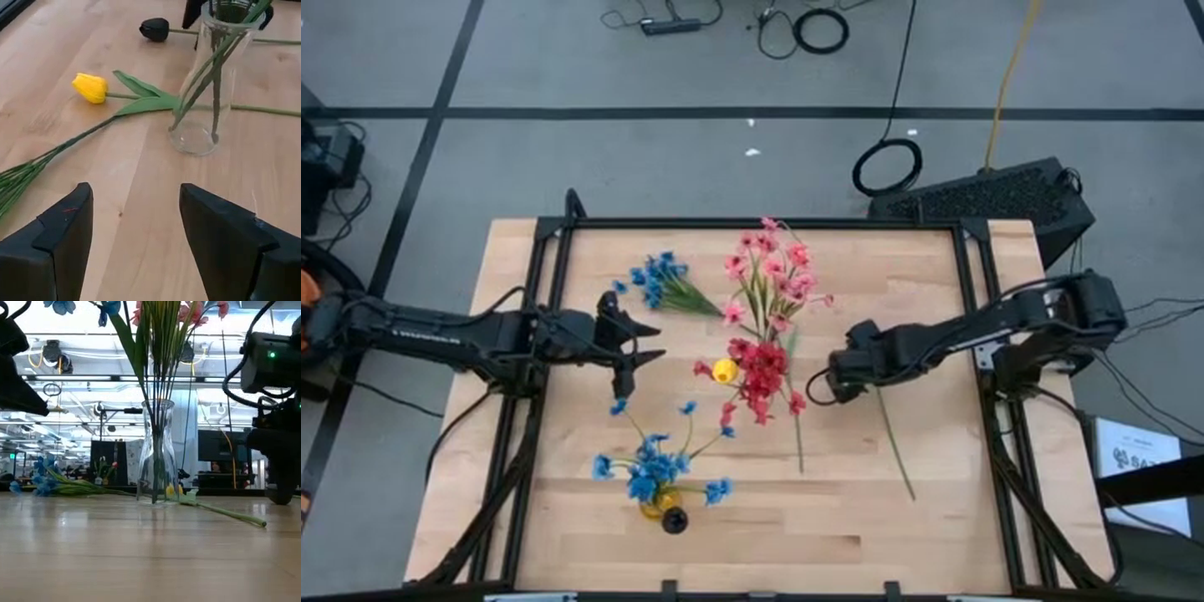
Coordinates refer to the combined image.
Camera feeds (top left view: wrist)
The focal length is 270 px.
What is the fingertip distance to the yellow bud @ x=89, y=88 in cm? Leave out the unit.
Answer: 24.6
